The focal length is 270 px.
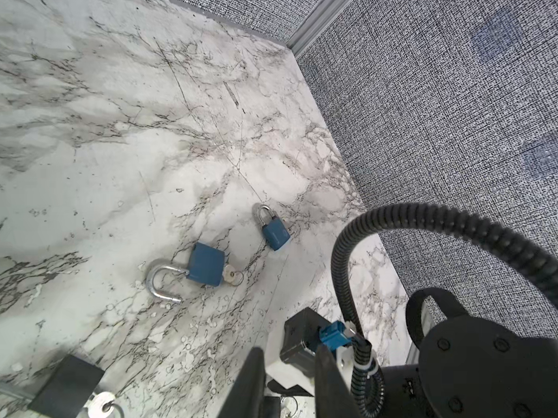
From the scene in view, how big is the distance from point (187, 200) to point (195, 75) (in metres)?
0.195

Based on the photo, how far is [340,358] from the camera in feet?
0.595

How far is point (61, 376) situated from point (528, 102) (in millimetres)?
745

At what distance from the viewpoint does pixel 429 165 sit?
0.603 meters

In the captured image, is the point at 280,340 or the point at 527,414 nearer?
the point at 527,414

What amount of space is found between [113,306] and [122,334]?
23 mm

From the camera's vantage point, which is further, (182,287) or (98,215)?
(182,287)

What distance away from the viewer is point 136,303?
0.240 metres

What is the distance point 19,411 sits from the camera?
175mm

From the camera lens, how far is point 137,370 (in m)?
0.222

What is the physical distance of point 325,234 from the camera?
48.3cm

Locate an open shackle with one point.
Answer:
[151,276]

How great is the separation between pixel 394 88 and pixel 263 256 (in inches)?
19.81

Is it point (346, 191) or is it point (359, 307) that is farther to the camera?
point (346, 191)

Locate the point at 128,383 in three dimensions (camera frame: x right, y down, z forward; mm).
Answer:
(-120, 130, 216)

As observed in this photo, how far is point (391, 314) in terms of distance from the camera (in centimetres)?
54.1

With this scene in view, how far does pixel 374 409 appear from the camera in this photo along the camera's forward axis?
196mm

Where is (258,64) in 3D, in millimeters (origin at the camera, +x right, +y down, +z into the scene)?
(-40, -272, 533)
